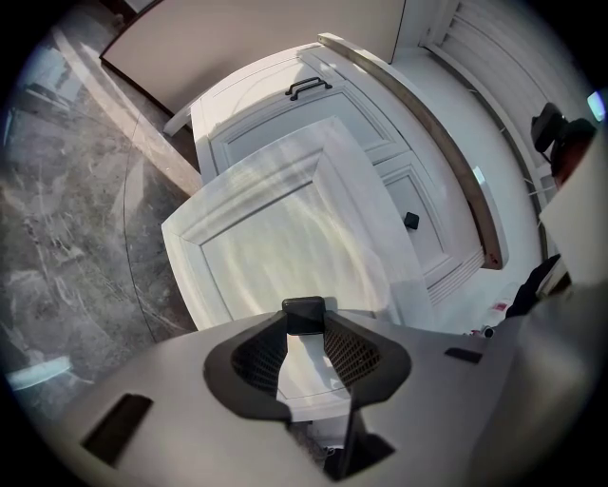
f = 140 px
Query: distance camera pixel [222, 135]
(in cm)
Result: 32.5 centimetres.
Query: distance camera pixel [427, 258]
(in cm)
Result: 26.0 centimetres.
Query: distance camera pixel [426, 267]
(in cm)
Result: 26.0 centimetres.
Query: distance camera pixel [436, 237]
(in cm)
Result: 25.7 centimetres.
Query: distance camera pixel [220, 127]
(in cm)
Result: 32.7 centimetres.
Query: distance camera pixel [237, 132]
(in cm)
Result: 32.0 centimetres.
